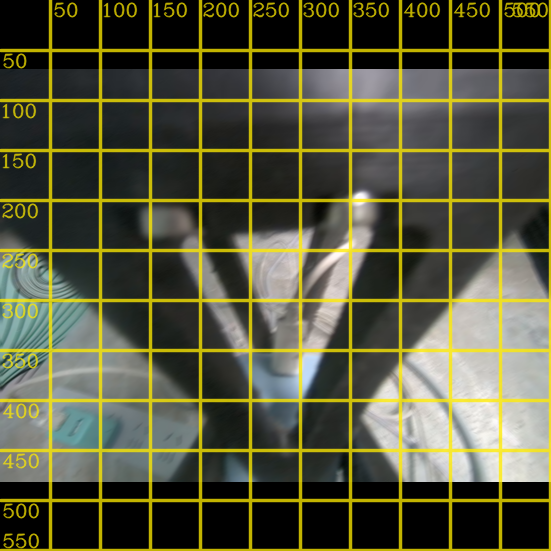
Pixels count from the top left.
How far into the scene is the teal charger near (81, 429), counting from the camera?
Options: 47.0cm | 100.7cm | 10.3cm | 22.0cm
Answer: 22.0cm
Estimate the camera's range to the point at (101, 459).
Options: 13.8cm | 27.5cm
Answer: 27.5cm
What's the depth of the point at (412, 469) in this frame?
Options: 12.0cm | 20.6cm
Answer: 20.6cm
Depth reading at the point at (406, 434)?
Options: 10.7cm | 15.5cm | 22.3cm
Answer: 22.3cm
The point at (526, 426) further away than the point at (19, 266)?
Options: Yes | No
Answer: No
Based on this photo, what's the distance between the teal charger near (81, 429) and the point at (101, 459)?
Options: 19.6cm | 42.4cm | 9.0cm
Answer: 9.0cm
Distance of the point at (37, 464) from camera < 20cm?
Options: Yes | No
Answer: No
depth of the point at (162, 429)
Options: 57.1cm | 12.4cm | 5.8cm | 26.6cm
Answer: 26.6cm
